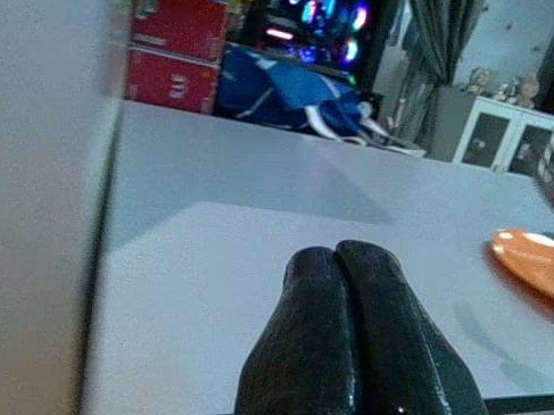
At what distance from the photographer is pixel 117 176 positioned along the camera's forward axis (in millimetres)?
472

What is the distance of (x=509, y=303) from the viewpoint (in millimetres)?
408

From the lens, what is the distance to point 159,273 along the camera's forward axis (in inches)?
12.82

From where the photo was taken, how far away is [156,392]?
0.226 meters

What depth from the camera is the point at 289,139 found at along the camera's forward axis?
0.823 meters

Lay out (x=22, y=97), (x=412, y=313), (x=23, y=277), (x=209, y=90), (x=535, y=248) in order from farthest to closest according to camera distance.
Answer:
(x=209, y=90)
(x=535, y=248)
(x=23, y=277)
(x=22, y=97)
(x=412, y=313)

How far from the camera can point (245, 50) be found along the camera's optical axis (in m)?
0.939

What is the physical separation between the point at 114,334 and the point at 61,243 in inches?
2.37

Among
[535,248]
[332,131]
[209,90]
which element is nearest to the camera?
[535,248]

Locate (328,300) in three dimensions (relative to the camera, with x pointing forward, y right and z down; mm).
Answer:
(69, 8, 14)

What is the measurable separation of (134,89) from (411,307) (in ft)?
2.656

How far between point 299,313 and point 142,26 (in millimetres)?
805

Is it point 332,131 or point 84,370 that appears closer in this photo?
point 84,370

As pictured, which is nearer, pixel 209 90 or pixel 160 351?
pixel 160 351

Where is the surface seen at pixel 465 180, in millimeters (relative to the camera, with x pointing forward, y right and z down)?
(866, 360, -52)

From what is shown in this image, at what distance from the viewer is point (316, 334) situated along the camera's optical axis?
63 mm

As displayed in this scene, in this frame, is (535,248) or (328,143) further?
(328,143)

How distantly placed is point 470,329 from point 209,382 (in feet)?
0.709

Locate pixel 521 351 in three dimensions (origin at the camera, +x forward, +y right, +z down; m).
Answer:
(0.337, 0.185, 0.110)

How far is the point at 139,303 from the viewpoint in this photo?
28.7 cm

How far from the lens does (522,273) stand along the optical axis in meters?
0.461

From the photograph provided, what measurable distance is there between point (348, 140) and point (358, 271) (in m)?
0.902

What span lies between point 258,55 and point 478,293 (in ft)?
2.291
